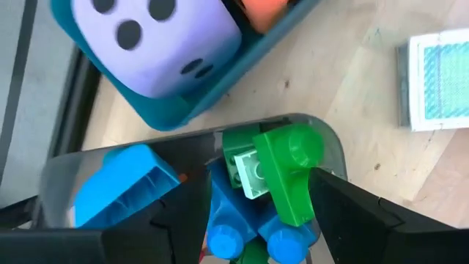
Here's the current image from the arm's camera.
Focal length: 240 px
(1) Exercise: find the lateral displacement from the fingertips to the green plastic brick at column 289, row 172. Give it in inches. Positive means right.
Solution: +0.9
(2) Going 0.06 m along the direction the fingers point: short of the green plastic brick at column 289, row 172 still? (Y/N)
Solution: N
